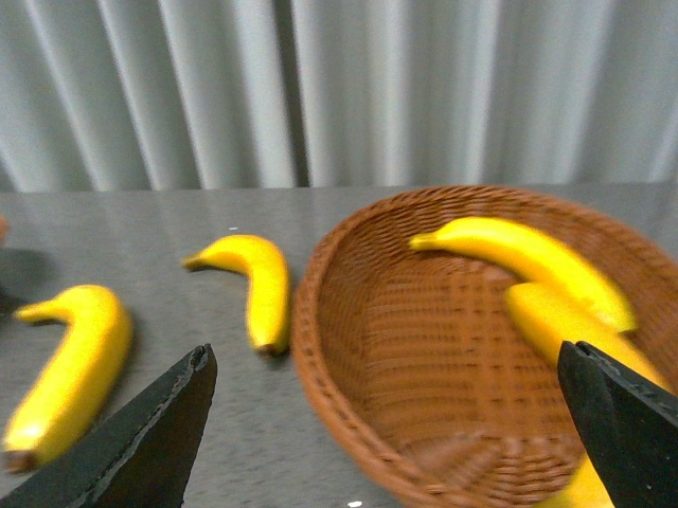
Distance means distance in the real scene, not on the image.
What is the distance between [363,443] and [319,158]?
49.9 cm

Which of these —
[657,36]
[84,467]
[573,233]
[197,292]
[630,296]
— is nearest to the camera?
[84,467]

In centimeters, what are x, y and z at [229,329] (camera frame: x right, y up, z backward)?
(-9.4, -6.0, -35.9)

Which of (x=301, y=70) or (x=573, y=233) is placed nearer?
(x=573, y=233)

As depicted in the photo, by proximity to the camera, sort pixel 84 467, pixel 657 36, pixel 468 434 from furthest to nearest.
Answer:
pixel 657 36, pixel 468 434, pixel 84 467

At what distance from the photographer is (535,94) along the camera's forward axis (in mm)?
578

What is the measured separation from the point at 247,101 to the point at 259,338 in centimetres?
43.6

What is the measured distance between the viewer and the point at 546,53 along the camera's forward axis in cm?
54.7

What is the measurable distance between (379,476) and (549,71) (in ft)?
1.894

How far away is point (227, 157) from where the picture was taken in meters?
0.658

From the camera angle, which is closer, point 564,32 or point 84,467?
point 84,467

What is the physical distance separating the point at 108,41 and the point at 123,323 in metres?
0.463

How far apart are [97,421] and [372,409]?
0.186 m

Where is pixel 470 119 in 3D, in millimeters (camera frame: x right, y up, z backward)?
(184, 197, -590)

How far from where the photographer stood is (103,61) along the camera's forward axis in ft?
1.961

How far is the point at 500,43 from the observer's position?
20.89 inches

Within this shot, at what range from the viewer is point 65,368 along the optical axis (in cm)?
27.9

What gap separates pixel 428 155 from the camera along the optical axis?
63.8cm

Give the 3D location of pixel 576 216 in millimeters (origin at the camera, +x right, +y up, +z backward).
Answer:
(204, 37, -361)

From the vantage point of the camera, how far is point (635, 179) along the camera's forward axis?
599 mm

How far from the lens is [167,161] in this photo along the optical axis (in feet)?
2.158

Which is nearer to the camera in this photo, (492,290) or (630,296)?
(630,296)
